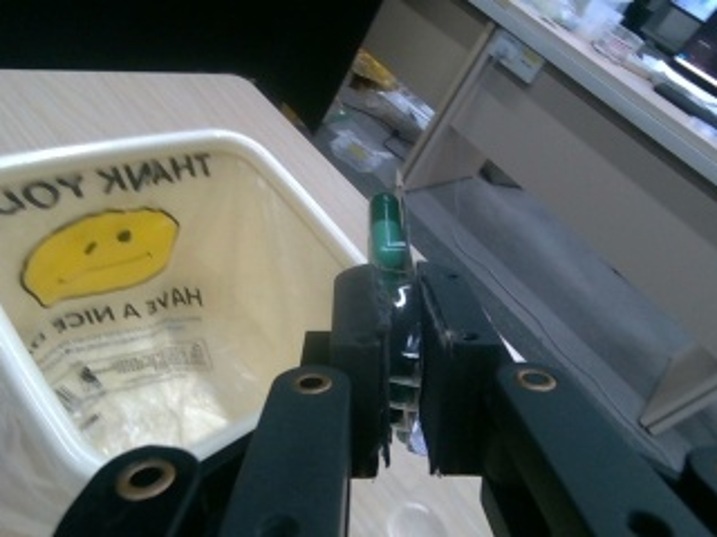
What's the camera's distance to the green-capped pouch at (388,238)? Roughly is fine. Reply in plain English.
It's roughly 12 cm from the lens.

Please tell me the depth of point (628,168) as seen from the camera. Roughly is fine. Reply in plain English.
Maybe 136 cm.

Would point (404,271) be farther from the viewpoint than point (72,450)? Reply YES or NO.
NO

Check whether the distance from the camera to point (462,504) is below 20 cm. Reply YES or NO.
NO

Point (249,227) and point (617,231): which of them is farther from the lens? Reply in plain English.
Point (617,231) is the more distant one.

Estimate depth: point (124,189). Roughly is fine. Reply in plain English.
It's roughly 25 cm from the lens.

